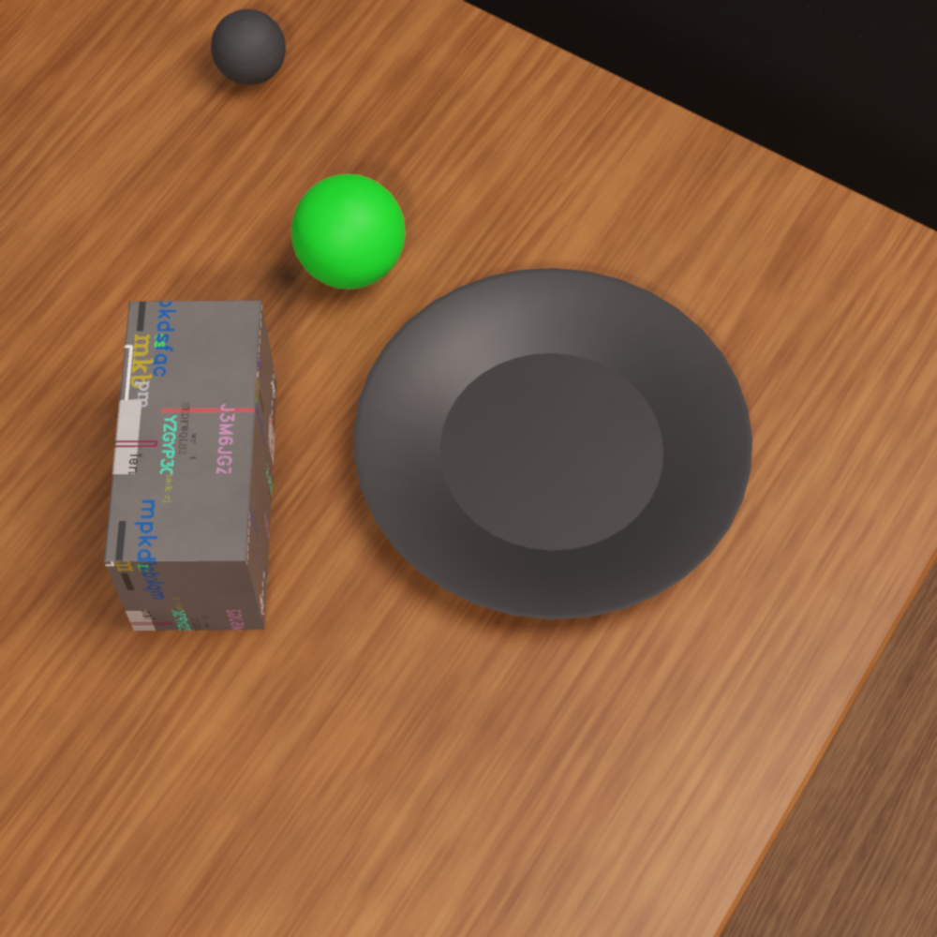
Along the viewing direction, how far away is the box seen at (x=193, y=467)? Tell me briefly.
Looks like 31.6 inches.
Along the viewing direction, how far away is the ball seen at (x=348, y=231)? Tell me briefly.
Looks like 35.1 inches.
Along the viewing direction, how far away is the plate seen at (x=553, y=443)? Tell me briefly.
Looks like 35.1 inches.
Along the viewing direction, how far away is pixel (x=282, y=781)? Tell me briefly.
Looks like 32.2 inches.
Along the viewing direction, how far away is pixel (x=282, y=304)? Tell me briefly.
Looks like 36.8 inches.
